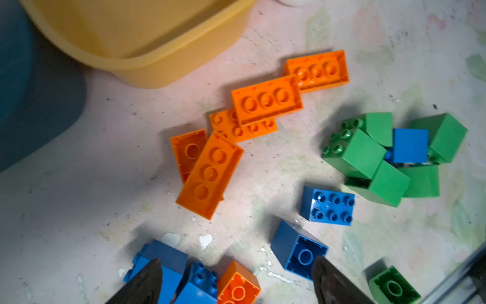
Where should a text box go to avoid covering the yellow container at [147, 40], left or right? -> right
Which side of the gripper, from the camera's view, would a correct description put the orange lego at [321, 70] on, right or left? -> right
